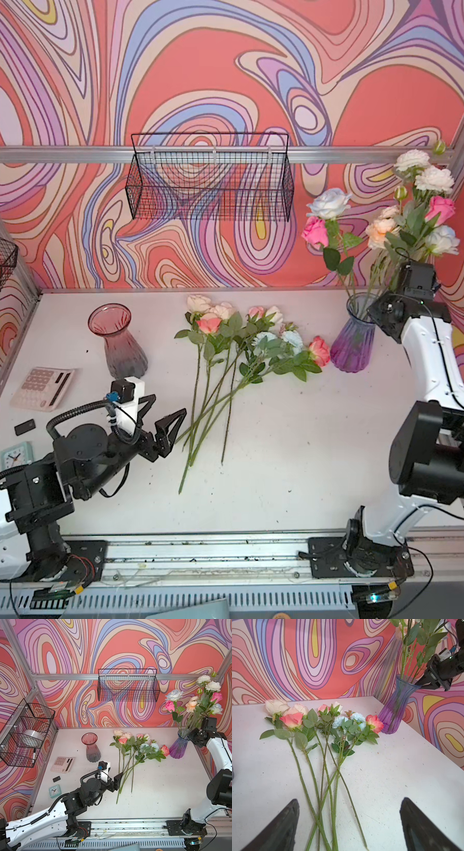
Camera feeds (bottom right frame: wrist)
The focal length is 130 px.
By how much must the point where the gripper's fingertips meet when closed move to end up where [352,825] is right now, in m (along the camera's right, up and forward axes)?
(0.009, -0.143, 0.202)

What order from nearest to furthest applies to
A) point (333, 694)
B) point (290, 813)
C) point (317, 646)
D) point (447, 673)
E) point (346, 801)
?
point (290, 813), point (346, 801), point (447, 673), point (317, 646), point (333, 694)

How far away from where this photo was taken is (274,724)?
45.3 cm

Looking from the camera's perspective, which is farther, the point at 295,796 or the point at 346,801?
the point at 346,801

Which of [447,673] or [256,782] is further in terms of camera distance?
[447,673]

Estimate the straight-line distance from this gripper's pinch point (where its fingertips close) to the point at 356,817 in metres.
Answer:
0.25

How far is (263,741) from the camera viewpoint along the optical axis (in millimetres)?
401

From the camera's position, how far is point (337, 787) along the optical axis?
35.3 centimetres

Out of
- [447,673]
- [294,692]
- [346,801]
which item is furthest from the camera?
[294,692]

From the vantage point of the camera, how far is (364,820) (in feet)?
1.02

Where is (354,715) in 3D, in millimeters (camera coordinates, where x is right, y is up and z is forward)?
(27, 73, 509)

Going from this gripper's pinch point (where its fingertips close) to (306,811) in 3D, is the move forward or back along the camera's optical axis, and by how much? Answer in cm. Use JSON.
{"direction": "forward", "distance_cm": 20.0}

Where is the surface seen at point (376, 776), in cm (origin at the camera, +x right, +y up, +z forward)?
(9.1, -12.2, 41.1)

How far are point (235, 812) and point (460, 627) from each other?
2.218ft

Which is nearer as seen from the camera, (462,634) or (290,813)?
(290,813)

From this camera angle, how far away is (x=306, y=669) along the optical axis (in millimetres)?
580

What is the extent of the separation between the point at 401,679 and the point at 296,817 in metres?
0.50

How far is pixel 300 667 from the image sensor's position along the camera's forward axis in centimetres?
56.4

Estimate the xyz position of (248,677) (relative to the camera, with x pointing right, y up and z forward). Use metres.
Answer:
(-0.376, 0.201, 0.487)

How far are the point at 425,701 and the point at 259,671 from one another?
30.13 inches

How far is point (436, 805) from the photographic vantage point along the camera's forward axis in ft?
1.27

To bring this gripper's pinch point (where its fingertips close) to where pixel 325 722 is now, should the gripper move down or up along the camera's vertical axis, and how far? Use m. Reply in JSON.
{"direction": "up", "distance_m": 0.095}

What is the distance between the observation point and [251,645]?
442 millimetres

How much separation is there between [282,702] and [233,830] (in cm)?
36.1

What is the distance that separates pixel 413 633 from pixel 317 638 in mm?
368

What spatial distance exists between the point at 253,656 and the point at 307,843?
1.856 ft

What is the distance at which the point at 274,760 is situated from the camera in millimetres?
364
